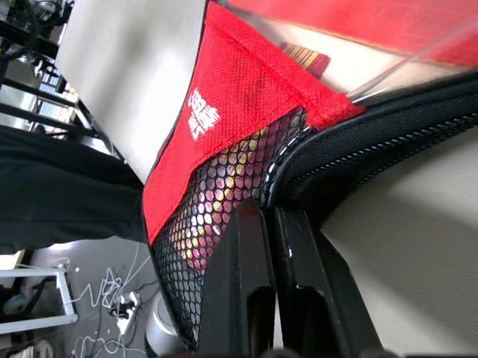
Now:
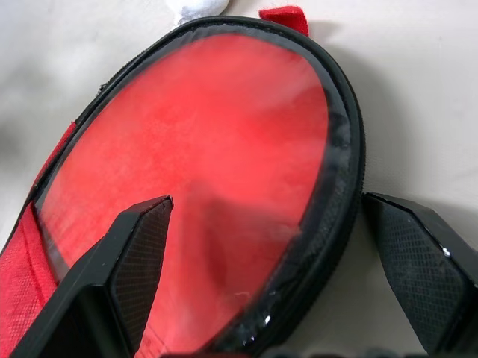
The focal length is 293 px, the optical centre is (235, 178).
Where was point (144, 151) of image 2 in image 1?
out of view
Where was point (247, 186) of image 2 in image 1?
out of view
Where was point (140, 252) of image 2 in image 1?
on the gripper
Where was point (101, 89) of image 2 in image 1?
out of view
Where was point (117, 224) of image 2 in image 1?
on the gripper
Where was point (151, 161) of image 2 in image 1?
out of view
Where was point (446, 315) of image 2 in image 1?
on the gripper
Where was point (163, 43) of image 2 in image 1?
out of view
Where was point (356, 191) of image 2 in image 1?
on the gripper
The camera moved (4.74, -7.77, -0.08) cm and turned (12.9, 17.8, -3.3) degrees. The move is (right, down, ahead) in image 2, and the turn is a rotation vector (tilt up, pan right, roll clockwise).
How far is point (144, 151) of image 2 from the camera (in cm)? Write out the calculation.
In image 1: out of view, so can't triangulate
Depth by eye ≈ 14.8 cm
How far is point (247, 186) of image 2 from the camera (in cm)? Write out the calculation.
In image 1: out of view, so can't triangulate
Depth by eye ≈ 10.6 cm
